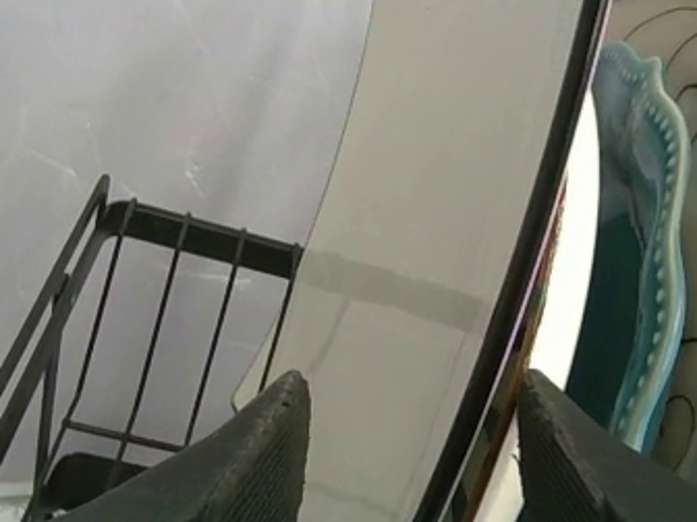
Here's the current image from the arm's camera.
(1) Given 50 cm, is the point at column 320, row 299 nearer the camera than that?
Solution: Yes.
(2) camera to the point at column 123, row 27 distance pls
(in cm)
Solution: 37.4 cm.
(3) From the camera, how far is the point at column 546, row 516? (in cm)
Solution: 10.5 cm.
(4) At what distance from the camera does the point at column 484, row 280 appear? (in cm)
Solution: 14.3 cm.
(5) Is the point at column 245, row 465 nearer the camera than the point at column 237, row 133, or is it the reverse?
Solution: The point at column 245, row 465.
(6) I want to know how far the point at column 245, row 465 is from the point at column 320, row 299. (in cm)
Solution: 15.9 cm.
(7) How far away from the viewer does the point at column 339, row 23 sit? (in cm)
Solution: 39.7 cm.
